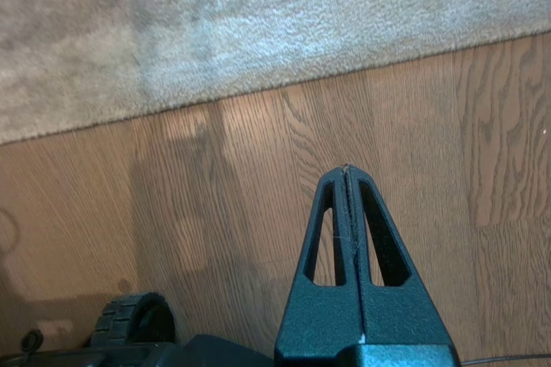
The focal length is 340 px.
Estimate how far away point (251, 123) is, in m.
0.52
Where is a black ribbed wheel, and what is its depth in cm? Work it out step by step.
Position in the image: (136, 321)
Edge pixels: (97, 321), (172, 316)
Apparent span = sqrt((172 - 97)^2 + (321 - 316)^2) = 75 px
True span ≈ 11.3 cm
Depth = focal length * true span / apparent span = 340 * 11.3 / 75 = 51.2 cm
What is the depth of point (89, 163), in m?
0.54
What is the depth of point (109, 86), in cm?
50.2
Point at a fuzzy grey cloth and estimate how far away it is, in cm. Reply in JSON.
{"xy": [89, 62], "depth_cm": 49.7}
